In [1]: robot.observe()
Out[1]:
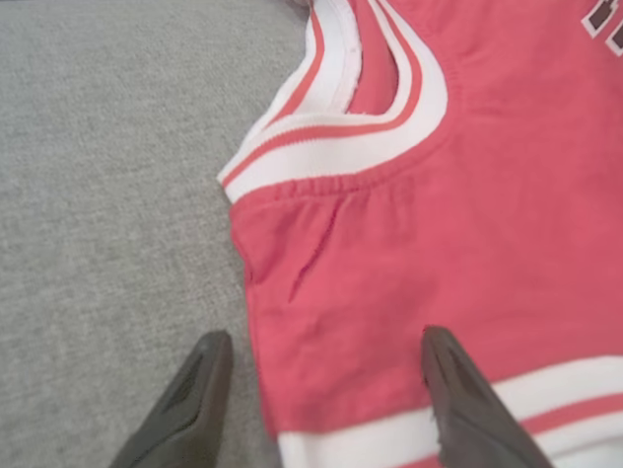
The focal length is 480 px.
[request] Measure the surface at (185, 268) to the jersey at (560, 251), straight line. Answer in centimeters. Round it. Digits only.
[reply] 9
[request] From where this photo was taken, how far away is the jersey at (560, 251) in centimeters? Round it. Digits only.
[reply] 12
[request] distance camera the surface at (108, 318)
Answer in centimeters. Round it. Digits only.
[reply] 10
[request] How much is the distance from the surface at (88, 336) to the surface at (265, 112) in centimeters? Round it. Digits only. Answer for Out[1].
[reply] 9
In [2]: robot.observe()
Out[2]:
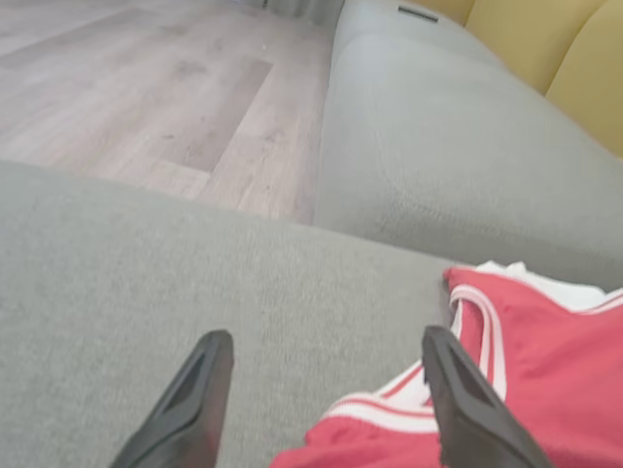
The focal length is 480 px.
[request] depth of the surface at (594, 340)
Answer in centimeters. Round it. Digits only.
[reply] 26
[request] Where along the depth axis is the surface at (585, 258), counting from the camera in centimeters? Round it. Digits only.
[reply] 57
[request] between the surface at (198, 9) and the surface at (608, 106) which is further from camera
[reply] surface at (198, 9)
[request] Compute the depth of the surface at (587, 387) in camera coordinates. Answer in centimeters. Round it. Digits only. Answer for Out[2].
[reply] 21
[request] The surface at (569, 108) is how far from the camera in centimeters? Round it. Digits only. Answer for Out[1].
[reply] 14
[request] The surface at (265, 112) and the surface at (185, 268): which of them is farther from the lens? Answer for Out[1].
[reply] surface at (265, 112)
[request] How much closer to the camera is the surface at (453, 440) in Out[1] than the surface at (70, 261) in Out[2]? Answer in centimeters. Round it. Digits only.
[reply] 19
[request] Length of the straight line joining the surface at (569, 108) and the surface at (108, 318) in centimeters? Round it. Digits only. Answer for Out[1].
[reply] 14
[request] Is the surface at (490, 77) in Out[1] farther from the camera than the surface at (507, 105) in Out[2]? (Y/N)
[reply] N
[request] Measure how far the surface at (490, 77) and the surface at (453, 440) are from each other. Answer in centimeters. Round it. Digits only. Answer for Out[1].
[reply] 12
